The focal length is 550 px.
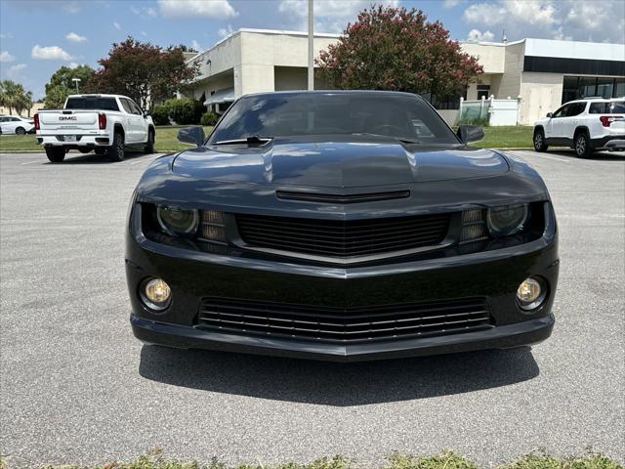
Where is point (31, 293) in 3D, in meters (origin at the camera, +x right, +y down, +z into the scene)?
(-2.16, 0.45, 4.24)

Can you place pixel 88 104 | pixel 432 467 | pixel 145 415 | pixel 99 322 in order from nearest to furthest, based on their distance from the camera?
pixel 432 467 → pixel 145 415 → pixel 99 322 → pixel 88 104

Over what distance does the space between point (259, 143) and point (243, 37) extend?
114 ft

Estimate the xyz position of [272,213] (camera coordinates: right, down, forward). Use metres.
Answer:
(-0.18, -0.09, 2.46)

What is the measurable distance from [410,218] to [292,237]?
0.54 metres

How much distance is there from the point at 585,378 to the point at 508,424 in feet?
2.31

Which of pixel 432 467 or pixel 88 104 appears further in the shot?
pixel 88 104

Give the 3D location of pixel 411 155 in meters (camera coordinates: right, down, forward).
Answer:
(0.55, -0.43, 3.05)

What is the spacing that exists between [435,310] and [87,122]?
46.9 ft

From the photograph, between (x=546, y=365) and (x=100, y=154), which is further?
(x=100, y=154)

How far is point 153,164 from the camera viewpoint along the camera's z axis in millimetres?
3186

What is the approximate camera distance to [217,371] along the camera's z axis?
295 centimetres

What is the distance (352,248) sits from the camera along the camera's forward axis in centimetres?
247

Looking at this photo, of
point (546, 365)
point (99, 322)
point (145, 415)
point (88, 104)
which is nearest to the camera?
point (145, 415)

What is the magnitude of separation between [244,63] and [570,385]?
119ft

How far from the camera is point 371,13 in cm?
3259

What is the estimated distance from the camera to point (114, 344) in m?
3.34

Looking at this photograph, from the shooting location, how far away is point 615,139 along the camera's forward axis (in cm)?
1573

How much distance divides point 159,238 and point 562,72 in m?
46.9

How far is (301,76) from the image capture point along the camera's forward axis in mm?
40469

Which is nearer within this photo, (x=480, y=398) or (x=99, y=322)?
(x=480, y=398)

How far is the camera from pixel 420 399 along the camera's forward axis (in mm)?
2680

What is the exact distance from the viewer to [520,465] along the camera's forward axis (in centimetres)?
215
